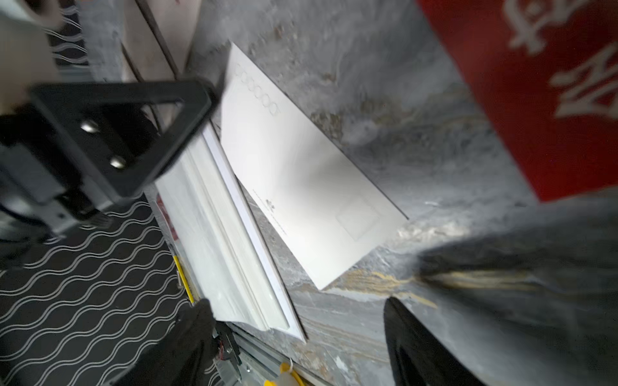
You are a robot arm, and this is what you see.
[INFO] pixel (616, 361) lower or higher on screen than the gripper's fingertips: lower
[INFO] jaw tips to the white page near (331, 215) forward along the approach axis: 4.6 centimeters
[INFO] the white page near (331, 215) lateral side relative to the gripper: right
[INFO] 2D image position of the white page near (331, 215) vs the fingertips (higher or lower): higher
